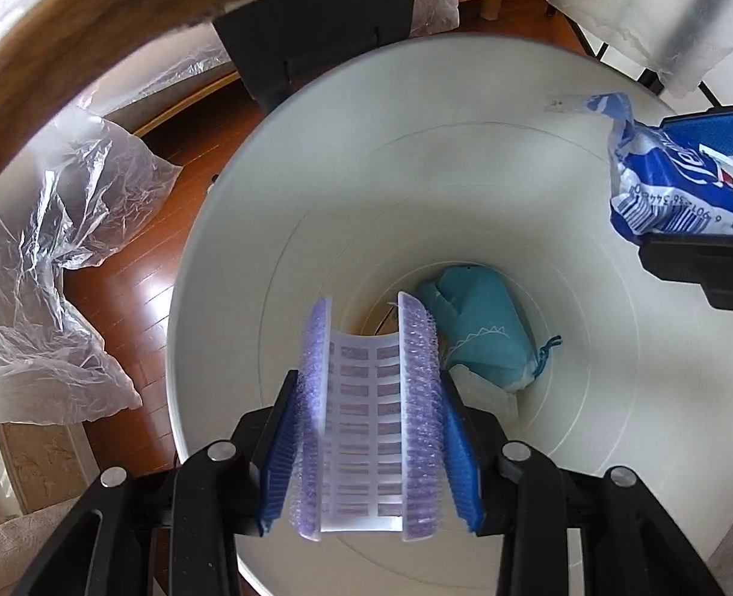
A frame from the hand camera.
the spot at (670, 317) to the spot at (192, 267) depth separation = 6.4 cm
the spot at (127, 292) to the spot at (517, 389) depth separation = 58.8 cm
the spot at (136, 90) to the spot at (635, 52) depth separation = 20.1 cm
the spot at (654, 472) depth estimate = 14.6 cm
